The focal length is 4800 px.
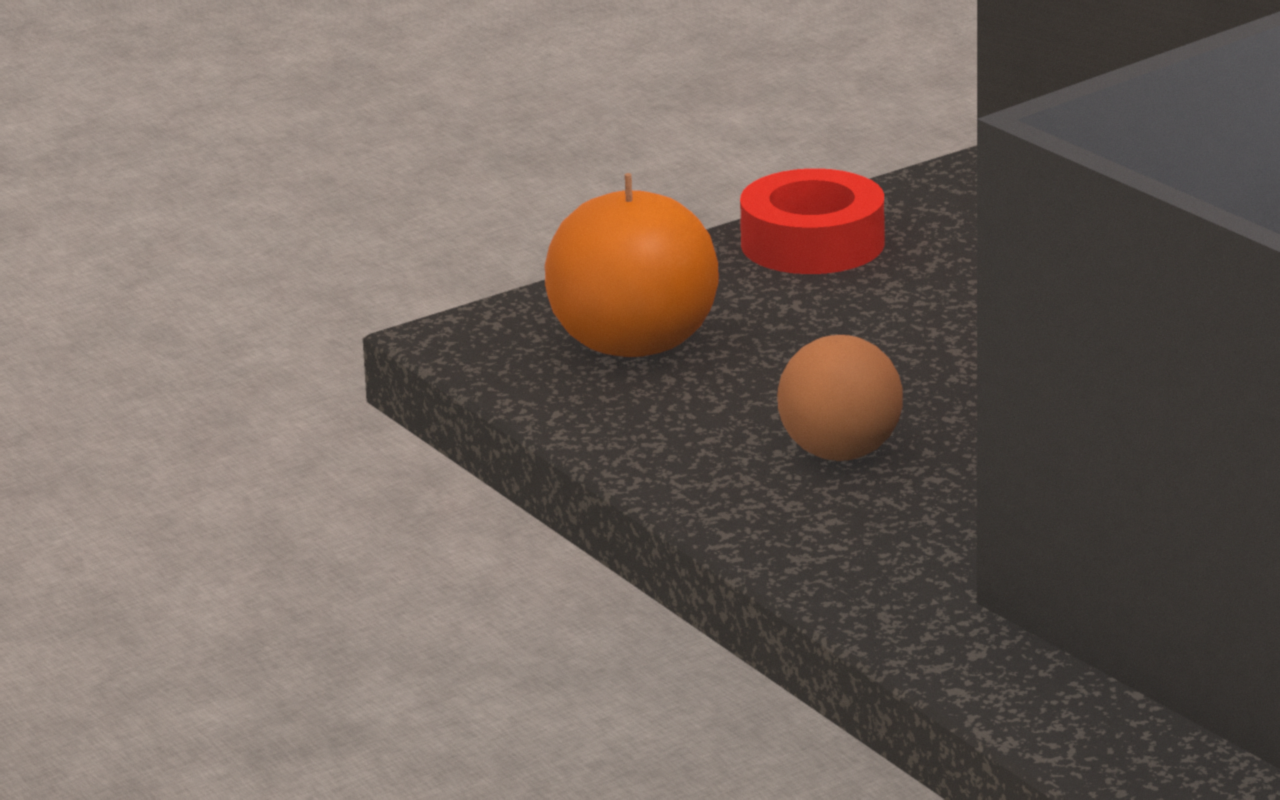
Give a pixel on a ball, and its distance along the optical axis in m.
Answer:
[840,397], 1.616 m

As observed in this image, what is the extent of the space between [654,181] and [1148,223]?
2.553m

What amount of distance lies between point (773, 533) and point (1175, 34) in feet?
4.295

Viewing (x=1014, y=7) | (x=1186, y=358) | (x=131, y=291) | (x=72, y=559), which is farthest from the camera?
(x=131, y=291)

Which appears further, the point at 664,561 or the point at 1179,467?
the point at 664,561

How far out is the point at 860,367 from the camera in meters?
1.619

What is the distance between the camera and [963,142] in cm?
402.2

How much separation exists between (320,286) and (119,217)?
226 mm

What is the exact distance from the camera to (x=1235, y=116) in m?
1.535

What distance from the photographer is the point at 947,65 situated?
417.3 cm

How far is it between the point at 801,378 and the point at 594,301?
0.101 m

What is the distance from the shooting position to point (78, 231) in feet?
12.844

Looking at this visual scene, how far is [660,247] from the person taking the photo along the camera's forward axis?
168.7 centimetres

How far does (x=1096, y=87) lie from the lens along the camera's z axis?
4.897ft

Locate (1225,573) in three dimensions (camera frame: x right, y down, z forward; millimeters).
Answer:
(176, 52, 1444)

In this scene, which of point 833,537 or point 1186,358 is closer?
point 1186,358

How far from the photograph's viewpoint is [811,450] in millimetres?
1631

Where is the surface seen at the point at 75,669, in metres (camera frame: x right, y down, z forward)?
(-0.384, 0.184, 3.267)
